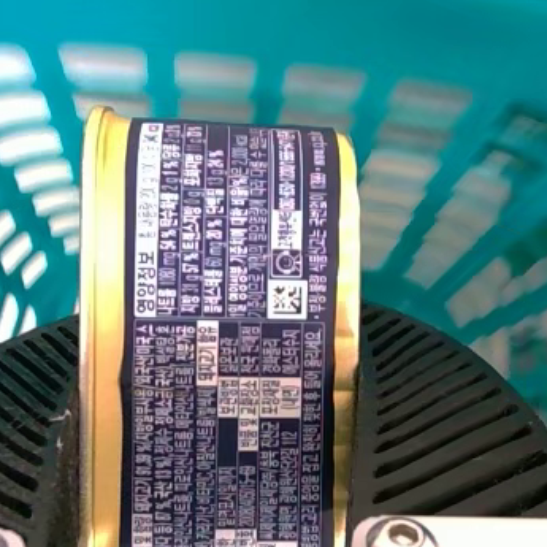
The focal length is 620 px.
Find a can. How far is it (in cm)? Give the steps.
Pixel: (222, 248)
Endpoints: (81, 356), (357, 358)
Size in the image = sqrt((357 - 81)**2 + (358 - 356)**2) = 276 px
Real size ~ 4.7 cm
Depth = focal length * real size / size in the image = 620 * 4.7 / 276 = 10.6 cm
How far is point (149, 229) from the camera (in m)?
0.106
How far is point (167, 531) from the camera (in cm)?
10.7
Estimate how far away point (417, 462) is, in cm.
8.9
